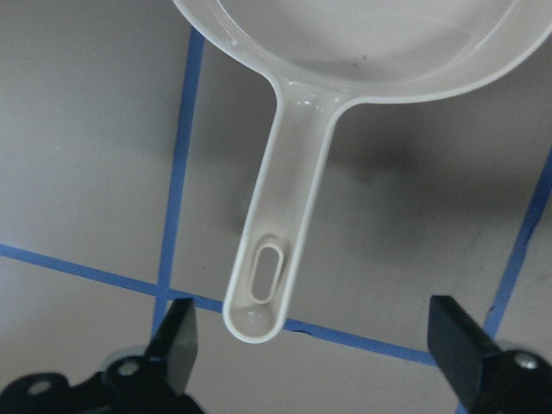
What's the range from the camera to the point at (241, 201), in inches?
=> The point at (241, 201) sits about 11.0 in away.
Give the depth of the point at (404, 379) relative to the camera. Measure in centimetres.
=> About 29.9 cm from the camera.
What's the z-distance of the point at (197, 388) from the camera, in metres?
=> It's about 0.320 m away.
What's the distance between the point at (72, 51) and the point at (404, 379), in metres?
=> Best guess: 0.330 m.
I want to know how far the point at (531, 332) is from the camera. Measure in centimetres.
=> It's 28.0 cm away.
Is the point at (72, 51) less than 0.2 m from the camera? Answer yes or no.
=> no
